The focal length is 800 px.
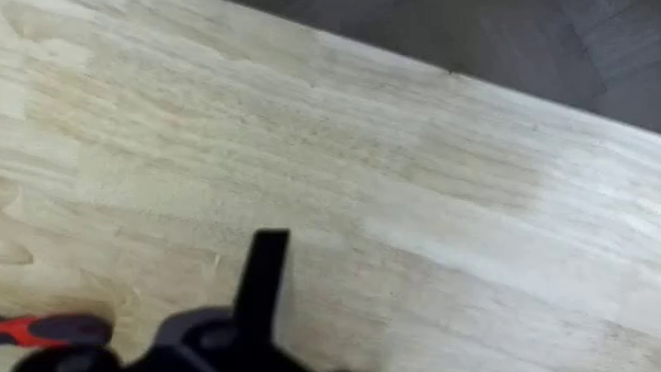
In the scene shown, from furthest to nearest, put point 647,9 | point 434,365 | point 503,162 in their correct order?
1. point 647,9
2. point 434,365
3. point 503,162

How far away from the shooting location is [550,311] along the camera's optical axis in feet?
1.91

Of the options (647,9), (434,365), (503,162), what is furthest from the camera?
(647,9)

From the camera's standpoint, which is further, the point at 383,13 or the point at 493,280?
the point at 383,13

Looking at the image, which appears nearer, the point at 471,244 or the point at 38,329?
the point at 471,244

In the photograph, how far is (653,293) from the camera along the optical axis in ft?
1.85

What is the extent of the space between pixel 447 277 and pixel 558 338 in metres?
0.09

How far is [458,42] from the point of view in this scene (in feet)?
4.03

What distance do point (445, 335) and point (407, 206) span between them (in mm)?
101

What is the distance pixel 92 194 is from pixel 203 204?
0.300 feet

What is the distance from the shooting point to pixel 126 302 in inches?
25.70

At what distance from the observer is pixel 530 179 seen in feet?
1.86

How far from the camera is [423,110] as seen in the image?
0.57 meters

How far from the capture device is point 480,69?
1.23 m

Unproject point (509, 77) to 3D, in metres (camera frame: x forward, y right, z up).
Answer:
(1.222, 0.275, 0.167)

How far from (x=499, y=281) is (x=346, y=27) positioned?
755 millimetres

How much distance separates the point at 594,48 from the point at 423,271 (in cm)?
73.0

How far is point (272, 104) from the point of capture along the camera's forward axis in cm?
59.7

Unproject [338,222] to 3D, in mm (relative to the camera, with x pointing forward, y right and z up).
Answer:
(603, 6, -27)

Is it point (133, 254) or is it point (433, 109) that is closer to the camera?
point (433, 109)

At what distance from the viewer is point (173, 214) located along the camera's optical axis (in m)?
0.63

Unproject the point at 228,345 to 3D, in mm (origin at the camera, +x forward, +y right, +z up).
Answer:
(115, -14, -22)

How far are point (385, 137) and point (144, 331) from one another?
25.3 cm
